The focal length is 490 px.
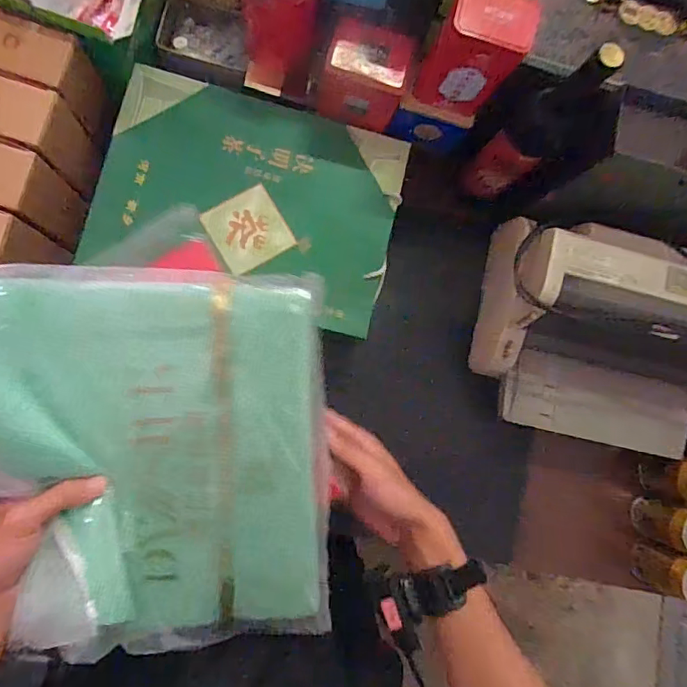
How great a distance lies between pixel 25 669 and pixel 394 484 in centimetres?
32.3

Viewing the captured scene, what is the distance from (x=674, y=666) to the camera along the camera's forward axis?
1365 mm

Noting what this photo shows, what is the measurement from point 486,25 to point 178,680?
0.671 m

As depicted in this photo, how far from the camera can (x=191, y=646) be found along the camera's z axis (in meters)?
0.428

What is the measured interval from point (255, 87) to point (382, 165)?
0.203m

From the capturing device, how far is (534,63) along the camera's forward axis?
544 millimetres

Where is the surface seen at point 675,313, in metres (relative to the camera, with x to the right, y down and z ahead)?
(0.410, -0.038, 0.632)

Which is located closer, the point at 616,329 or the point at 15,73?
the point at 15,73

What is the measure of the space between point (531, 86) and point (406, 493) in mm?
470

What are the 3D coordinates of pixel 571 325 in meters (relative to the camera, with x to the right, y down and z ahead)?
(0.299, -0.024, 0.665)

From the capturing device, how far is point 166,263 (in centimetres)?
39.6

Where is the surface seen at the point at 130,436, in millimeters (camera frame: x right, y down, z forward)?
(-173, 75, 390)

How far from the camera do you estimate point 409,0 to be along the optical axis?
0.534m

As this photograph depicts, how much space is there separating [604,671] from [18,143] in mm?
1859

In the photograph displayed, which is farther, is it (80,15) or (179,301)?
(80,15)

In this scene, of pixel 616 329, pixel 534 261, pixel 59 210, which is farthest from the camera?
pixel 616 329

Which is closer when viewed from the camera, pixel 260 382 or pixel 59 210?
pixel 260 382

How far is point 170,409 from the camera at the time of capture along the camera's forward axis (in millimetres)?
398

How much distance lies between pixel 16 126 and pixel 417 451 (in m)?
0.653

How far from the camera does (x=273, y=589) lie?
426mm

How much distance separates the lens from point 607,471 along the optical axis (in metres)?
0.799

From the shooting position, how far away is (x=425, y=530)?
0.446 m

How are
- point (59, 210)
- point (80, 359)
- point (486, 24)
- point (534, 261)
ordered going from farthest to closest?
point (534, 261), point (59, 210), point (486, 24), point (80, 359)
